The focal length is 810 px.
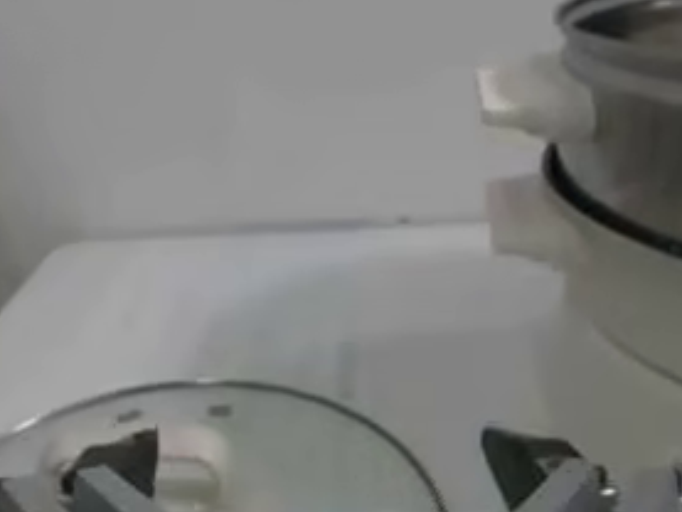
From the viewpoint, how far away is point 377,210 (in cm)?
72.8

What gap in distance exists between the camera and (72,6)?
2.168ft

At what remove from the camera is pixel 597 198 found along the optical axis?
352mm

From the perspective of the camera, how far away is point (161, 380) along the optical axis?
1.712 ft

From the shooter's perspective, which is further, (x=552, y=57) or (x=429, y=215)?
(x=429, y=215)

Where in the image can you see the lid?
[225, 439]

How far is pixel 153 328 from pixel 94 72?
0.245m

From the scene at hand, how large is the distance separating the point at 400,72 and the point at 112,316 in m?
0.307

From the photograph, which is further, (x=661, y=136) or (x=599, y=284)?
(x=599, y=284)

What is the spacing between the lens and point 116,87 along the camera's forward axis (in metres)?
0.688

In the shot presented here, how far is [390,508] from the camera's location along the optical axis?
0.399 metres

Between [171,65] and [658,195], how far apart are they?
474 mm

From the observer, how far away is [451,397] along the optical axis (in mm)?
489

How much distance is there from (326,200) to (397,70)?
5.13 inches

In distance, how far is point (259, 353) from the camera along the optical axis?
548 millimetres

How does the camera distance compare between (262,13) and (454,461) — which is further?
(262,13)

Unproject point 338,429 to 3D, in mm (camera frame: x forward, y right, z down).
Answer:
(455, -2, 97)

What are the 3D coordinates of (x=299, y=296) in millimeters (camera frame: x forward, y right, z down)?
(620, -33, 31)
